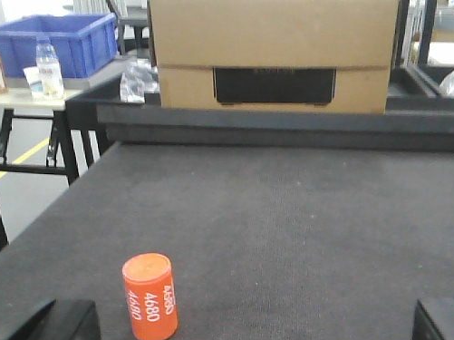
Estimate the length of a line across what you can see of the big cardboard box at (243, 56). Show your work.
True size ≈ 45.7 cm
Endpoints: (156, 56), (391, 56)
Size in the image = 391 - 156 = 235 px
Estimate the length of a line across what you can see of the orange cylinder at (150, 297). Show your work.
True size ≈ 4.6 cm
Endpoints: (126, 301), (174, 294)
Size in the image = √((174 - 126)² + (301 - 294)²) = 49 px
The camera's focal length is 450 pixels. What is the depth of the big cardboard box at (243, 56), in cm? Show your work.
Distance = focal length × true size / size in the image = 450 × 45.7 / 235 = 87.5 cm
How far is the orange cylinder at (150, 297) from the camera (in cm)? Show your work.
Distance = focal length × true size / size in the image = 450 × 4.6 / 49 = 42.2 cm
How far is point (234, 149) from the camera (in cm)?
93.4
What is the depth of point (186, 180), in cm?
80.5
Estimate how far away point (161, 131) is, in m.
0.952
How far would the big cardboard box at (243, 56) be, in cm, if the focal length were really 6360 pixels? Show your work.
Distance = focal length × true size / size in the image = 6360 × 45.7 / 235 = 1236.8 cm
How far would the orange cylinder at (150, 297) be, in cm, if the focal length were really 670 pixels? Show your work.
Distance = focal length × true size / size in the image = 670 × 4.6 / 49 = 62.9 cm
